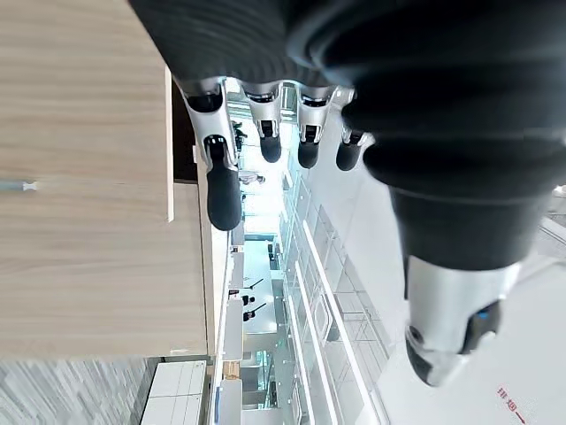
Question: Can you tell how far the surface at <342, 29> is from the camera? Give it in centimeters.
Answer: 5.0

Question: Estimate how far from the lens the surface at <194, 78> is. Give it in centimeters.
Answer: 8.5

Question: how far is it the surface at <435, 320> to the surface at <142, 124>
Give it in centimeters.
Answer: 35.3

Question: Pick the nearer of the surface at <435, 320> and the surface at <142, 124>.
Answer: surface at <435, 320>

